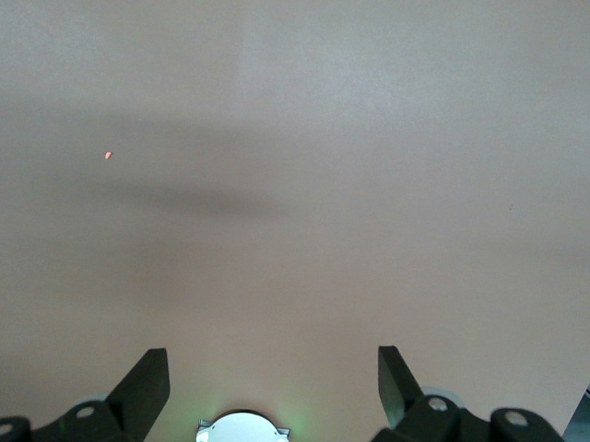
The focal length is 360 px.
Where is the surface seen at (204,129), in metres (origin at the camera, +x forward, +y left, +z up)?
(0.537, 0.141, 0.141)

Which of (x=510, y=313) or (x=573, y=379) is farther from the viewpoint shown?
(x=573, y=379)

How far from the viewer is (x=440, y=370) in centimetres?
69.9

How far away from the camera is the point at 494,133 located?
552mm

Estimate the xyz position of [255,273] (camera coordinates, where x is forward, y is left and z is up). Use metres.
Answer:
(0.619, 0.072, -0.089)

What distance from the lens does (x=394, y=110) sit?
537mm

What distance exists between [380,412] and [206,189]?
57.1 centimetres

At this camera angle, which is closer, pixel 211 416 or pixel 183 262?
pixel 183 262

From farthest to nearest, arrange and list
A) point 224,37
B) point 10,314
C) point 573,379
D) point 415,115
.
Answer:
point 573,379 → point 10,314 → point 415,115 → point 224,37

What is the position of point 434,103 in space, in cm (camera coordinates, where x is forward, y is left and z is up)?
(53.5, -20.7, 18.0)

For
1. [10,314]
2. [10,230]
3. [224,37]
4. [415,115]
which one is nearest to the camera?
[224,37]

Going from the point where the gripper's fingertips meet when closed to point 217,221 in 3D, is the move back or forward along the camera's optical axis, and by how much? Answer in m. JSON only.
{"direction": "forward", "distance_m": 0.422}

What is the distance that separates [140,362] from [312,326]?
0.545 metres

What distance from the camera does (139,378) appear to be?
12.3 centimetres

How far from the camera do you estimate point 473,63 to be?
1.700 ft

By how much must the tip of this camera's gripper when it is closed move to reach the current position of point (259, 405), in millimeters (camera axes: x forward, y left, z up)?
(551, 65, -310)

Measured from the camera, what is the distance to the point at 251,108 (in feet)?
1.737

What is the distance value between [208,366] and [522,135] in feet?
2.216

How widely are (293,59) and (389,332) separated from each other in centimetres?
50.1

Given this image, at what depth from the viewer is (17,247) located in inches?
23.17

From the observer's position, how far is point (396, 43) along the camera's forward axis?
506 mm

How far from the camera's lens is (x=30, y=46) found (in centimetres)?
49.4

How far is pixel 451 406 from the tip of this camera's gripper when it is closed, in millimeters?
83

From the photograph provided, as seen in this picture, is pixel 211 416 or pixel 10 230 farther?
pixel 211 416

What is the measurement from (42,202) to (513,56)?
75.4 centimetres

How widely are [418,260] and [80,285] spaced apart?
590 millimetres

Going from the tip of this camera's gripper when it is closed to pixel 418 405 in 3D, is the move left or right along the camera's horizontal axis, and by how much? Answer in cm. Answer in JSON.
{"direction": "right", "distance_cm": 4.7}
